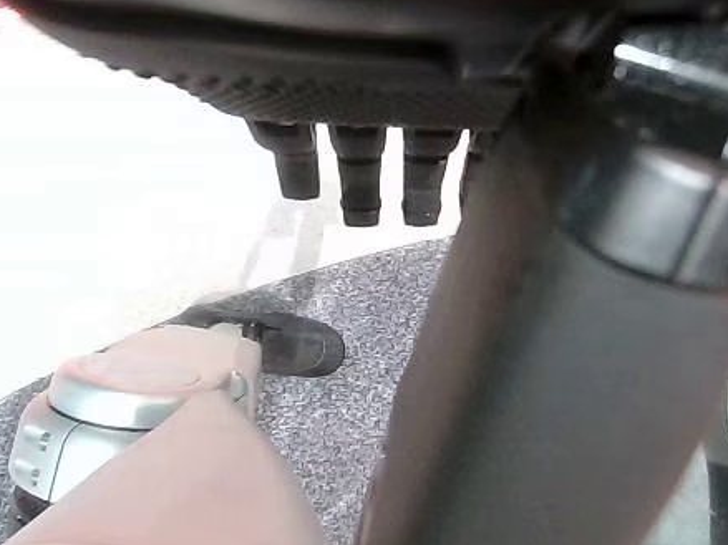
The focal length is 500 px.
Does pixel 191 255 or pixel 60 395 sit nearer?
pixel 60 395

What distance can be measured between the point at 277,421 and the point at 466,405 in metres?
0.565

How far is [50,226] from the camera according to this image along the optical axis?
22.52 inches

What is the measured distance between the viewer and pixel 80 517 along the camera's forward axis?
117mm

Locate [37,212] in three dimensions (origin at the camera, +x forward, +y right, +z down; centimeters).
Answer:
(57.1, -35.8, -6.7)

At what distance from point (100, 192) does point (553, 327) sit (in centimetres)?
62.5

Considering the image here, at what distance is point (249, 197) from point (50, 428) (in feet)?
1.341

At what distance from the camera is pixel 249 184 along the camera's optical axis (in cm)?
60.7

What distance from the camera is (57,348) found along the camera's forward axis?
0.565 m

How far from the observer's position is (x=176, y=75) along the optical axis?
64 millimetres

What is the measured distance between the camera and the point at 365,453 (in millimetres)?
601

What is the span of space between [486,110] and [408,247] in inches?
22.59

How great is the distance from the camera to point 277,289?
0.602 m

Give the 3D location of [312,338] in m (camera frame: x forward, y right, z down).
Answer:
(0.580, -0.057, 0.075)

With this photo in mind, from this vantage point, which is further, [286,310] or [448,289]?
[286,310]

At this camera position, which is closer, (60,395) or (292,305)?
(60,395)

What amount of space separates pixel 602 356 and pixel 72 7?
6.5 cm

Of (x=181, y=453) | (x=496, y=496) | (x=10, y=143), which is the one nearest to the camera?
(x=496, y=496)

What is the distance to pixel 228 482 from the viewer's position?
0.143 metres

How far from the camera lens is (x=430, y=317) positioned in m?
0.068

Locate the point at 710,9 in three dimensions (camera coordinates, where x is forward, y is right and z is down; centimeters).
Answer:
(4.6, 3.3, -2.5)

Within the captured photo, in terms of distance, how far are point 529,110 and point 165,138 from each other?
61.4cm

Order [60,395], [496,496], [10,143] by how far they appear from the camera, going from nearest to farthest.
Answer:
[496,496], [60,395], [10,143]
